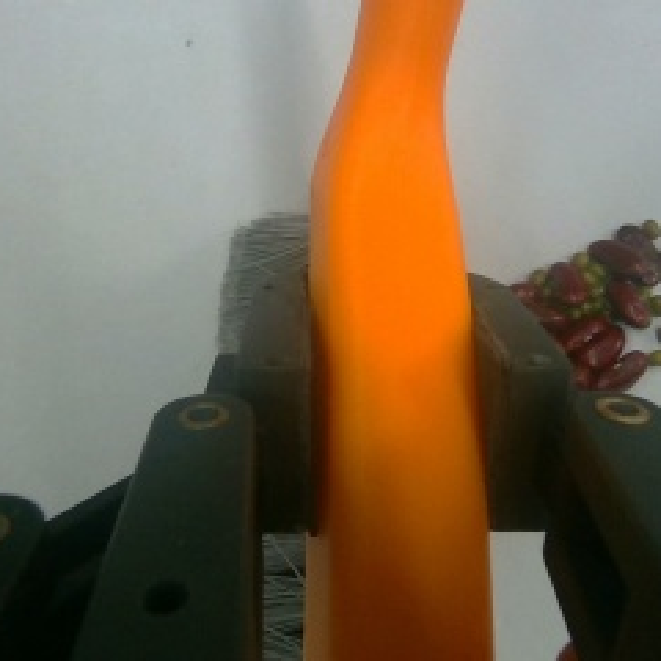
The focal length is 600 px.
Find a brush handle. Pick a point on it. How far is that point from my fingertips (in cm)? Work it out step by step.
Where the fingertips would meet: pixel (379, 365), depth ≈ 11.2 cm
Brush handle: pixel (389, 276), depth ≈ 8.9 cm
Ahead = object depth − fingertip depth = 8.9 − 11.2 = -2.3 cm
Right of the fingertips ≈ 0.0 cm
Down from the fingertips ≈ -1.4 cm
Straight-line distance = √(ahead² + right² + down²) = √((-2.3)² + 0.0² + (-1.4)²) = 2.7 cm
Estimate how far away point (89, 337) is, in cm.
14.4
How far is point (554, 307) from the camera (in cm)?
14.9
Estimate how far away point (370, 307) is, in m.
0.09
